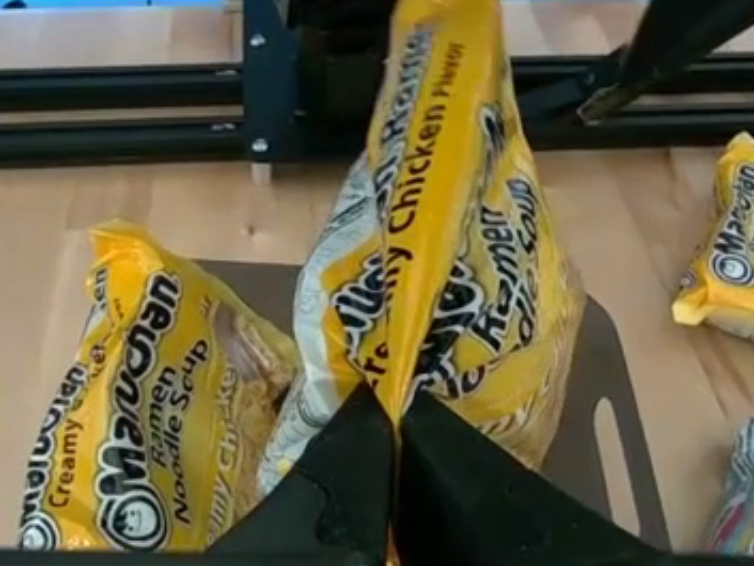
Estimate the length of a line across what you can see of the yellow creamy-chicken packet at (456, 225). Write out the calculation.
Physical size: about 4.6 cm
Opposite edges: (339, 202), (558, 246)
Size in pixels = sqrt((558 - 339)^2 + (246 - 202)^2) = 223 px
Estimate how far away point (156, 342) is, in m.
0.235
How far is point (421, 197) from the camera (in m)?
0.116
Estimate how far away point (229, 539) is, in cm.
6.1
